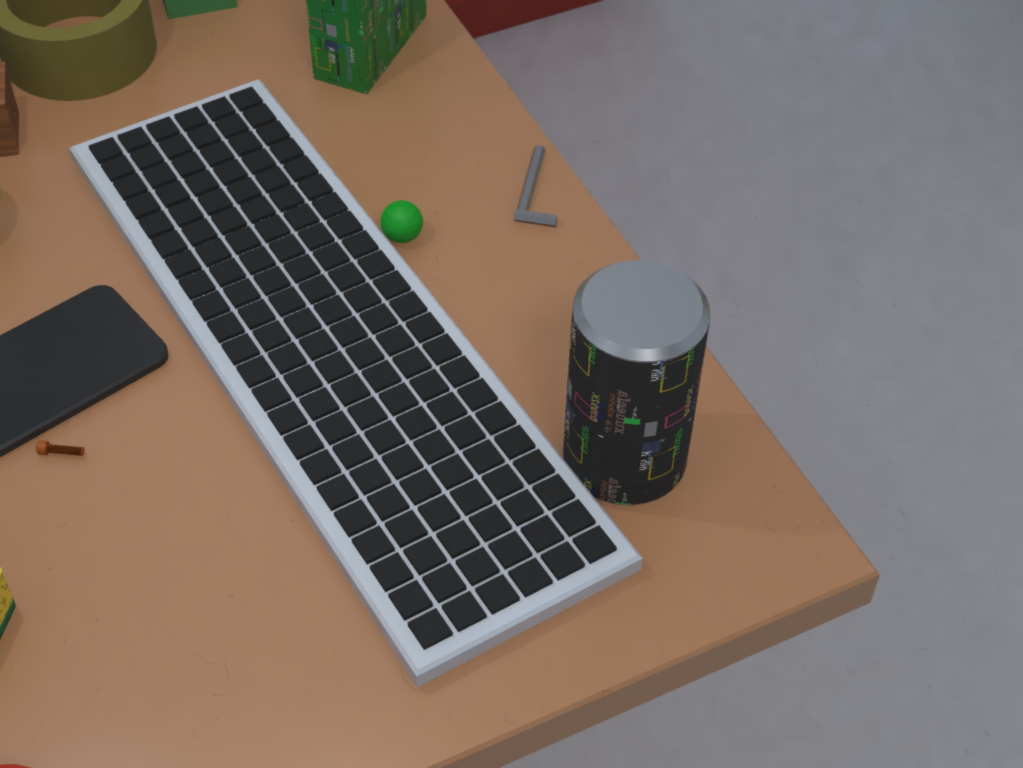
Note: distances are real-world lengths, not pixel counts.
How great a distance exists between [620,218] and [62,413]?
1363 millimetres

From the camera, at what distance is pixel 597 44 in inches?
94.38

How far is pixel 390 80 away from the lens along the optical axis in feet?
3.512

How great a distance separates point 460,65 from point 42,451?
395mm

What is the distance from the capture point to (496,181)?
1.009m

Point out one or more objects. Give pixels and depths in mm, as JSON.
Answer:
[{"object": "hex key", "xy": [528, 192], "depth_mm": 993}, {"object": "ball", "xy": [402, 221], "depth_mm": 954}]

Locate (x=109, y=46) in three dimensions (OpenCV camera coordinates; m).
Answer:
(-0.255, -0.214, 1.032)

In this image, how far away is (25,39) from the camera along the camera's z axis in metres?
1.018

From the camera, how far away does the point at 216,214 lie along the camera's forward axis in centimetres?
96.2

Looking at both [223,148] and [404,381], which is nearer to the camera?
[404,381]

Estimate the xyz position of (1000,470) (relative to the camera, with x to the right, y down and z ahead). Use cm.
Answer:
(57.0, 10.1, 189.7)

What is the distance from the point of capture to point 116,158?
0.992m

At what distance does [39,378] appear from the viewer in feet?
2.917

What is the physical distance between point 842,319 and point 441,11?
3.457ft

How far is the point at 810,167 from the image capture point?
2231 millimetres

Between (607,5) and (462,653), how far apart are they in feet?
5.999

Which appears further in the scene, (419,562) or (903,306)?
(903,306)

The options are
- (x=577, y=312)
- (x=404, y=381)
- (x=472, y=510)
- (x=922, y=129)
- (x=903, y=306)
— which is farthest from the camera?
(x=922, y=129)
